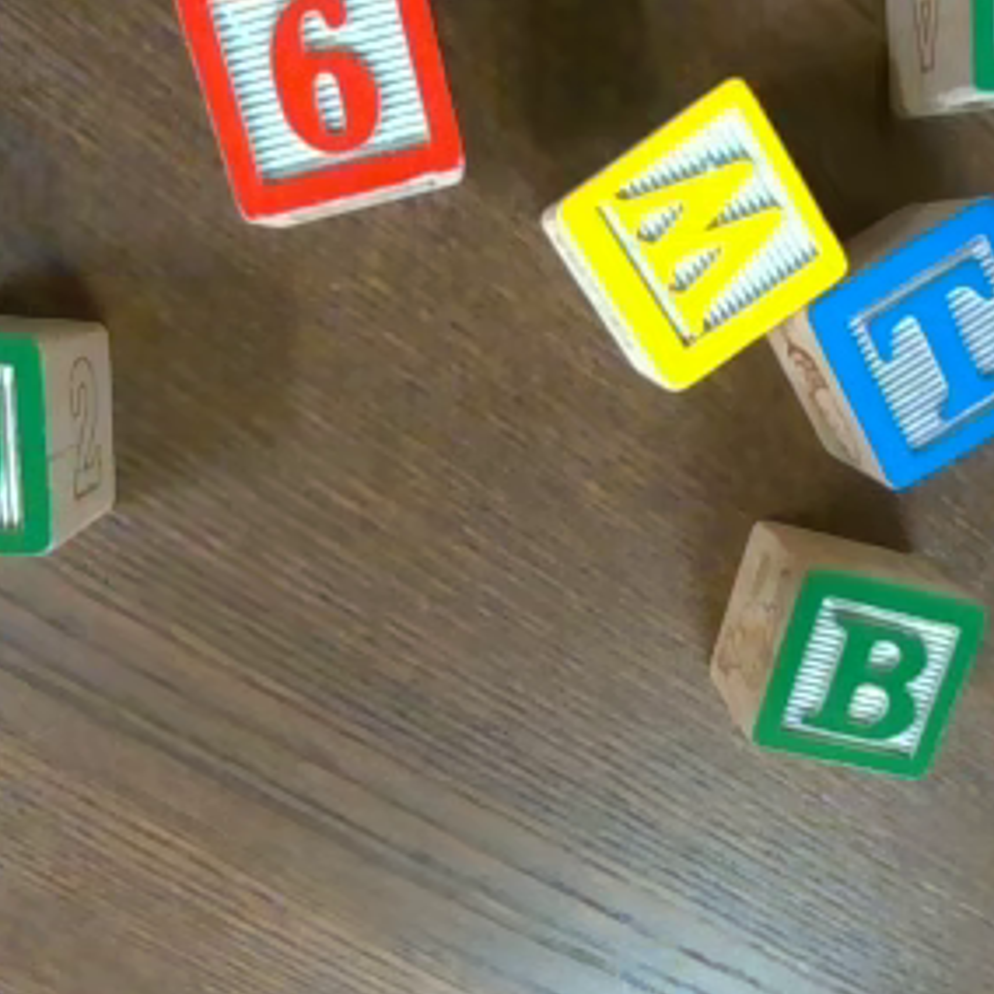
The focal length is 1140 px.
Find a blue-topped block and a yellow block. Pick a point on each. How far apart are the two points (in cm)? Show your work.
Blue-topped block: at (925, 351), depth ≈ 15.9 cm
Yellow block: at (698, 246), depth ≈ 15.2 cm
Difference in the image plane ≈ 3.5 cm
Depth difference = 15.9 − 15.2 = 0.7 cm
Distance = √(difference in the image plane² + depth difference²) = √(3.5² + 0.7²) = 3.6 cm
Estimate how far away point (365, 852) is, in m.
0.210
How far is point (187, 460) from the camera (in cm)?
18.5
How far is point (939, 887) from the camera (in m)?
0.222
